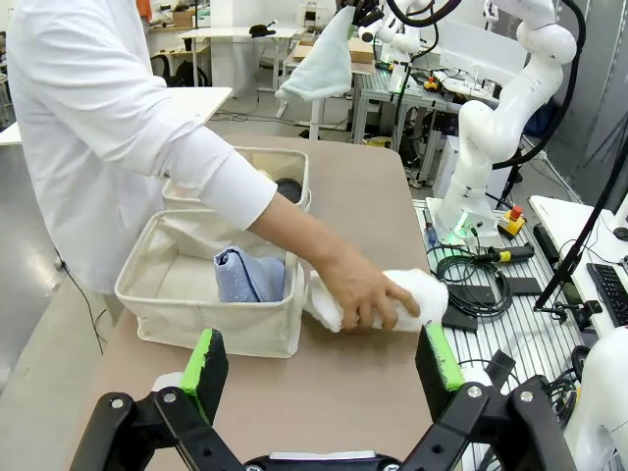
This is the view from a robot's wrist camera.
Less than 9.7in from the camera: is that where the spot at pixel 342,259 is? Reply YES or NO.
NO.
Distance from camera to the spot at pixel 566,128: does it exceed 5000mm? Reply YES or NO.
NO.
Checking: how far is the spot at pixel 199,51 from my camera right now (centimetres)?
About 318.9cm.
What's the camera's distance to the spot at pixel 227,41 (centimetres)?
About 326.3cm.
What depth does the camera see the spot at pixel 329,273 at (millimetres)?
About 482mm.
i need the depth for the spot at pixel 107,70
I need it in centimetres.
About 36.4cm.
